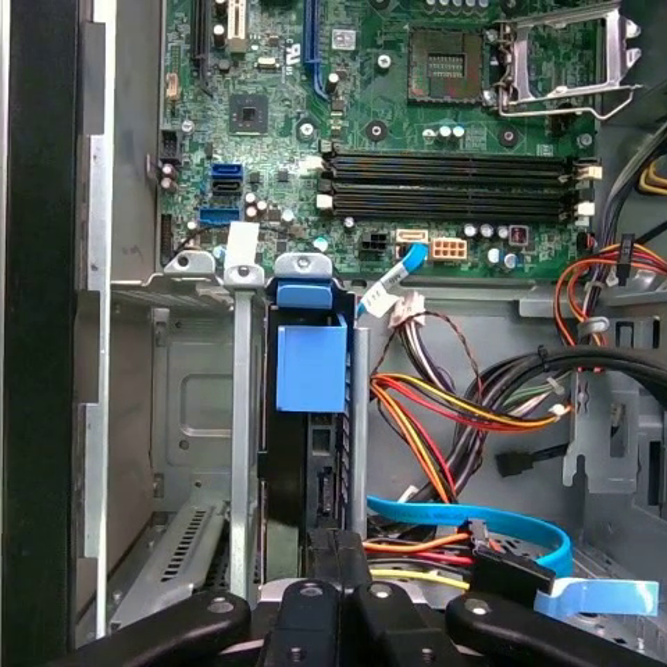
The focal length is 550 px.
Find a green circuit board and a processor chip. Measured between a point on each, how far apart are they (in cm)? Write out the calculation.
Green circuit board: at (400, 91), depth ≈ 30.7 cm
Processor chip: at (443, 56), depth ≈ 30.7 cm
Offset in the image plane ≈ 3.1 cm
Depth offset = 30.7 − 30.7 = 0.0 cm
Distance = √(offset in the image plane² + depth offset²) = √(3.1² + 0.0²) = 3.1 cm
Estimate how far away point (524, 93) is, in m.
0.302
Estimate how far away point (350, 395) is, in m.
0.178
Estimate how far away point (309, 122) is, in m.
0.306
